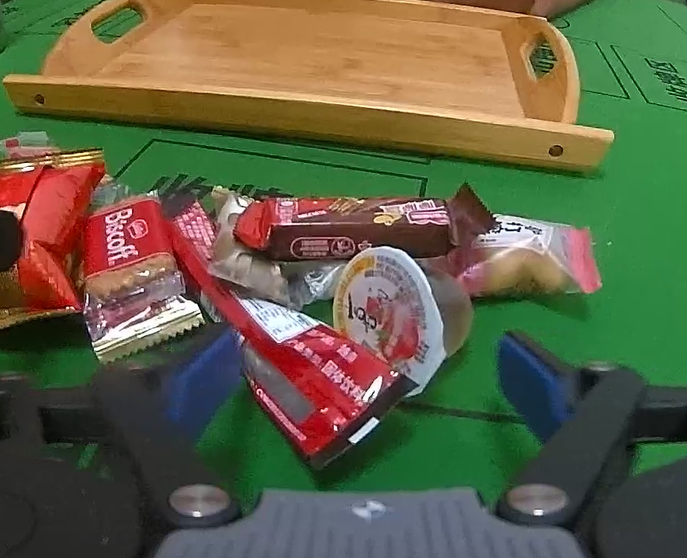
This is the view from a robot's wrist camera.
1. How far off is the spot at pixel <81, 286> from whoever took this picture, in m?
I'd say 0.205 metres.
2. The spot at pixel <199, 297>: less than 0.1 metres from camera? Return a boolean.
false
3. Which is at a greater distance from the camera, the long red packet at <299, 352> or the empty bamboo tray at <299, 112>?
Probably the empty bamboo tray.
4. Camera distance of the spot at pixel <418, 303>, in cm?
About 17.0 centimetres.
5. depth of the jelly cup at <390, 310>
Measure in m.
I'd say 0.181 metres.
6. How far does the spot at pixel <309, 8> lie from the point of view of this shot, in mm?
I'd estimate 496 millimetres.
